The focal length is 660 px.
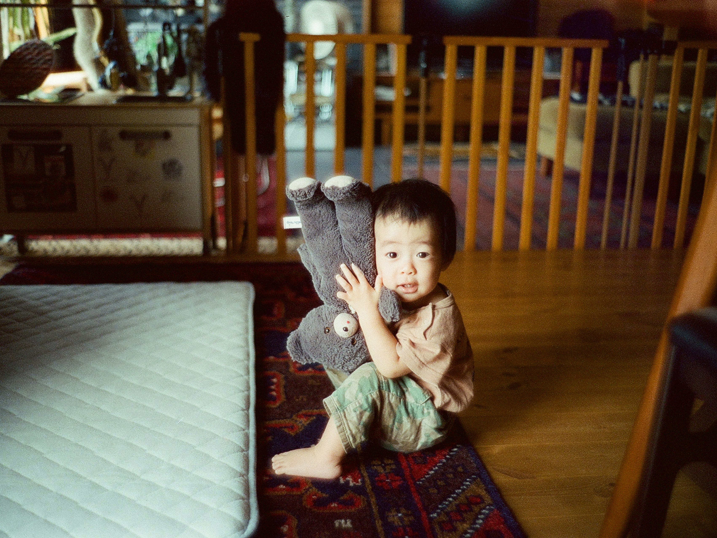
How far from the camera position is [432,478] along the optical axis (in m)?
1.15

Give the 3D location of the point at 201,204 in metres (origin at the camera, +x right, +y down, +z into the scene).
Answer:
(-0.55, -0.23, 2.32)

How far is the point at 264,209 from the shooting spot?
10.6ft

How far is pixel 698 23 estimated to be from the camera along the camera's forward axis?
0.65 meters

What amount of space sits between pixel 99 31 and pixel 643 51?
2143mm

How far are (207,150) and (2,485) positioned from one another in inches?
56.9

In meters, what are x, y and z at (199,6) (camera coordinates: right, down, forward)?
(-0.56, -0.93, 2.34)

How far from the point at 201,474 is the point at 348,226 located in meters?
0.48

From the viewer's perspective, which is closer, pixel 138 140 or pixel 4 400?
pixel 4 400

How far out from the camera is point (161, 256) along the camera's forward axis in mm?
2429

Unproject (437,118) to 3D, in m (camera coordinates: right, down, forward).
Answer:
(0.67, -1.27, 5.59)

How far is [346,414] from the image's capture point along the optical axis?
110 cm

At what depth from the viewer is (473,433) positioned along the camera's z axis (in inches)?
51.8

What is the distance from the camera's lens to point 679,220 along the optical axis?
104 inches

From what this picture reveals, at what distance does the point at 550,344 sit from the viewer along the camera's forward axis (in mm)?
1739

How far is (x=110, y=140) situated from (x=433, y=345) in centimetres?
159

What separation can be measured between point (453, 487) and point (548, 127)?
3.15m

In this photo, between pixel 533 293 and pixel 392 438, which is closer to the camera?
pixel 392 438

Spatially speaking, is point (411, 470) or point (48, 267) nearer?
point (411, 470)

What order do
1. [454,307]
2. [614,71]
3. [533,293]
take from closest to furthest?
1. [454,307]
2. [533,293]
3. [614,71]

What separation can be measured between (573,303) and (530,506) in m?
1.06

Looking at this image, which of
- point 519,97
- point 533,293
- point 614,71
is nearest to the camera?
point 533,293

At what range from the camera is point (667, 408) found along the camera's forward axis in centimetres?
71
